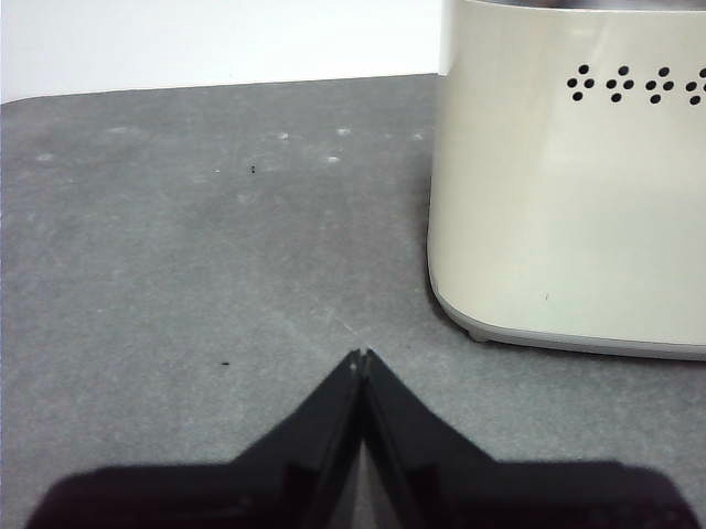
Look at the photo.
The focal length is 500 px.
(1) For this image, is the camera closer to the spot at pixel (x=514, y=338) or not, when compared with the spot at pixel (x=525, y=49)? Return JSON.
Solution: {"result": false}
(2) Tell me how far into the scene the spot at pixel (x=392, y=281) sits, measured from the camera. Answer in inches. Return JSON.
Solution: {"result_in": 13.1}
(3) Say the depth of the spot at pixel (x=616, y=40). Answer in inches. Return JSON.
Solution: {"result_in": 6.7}
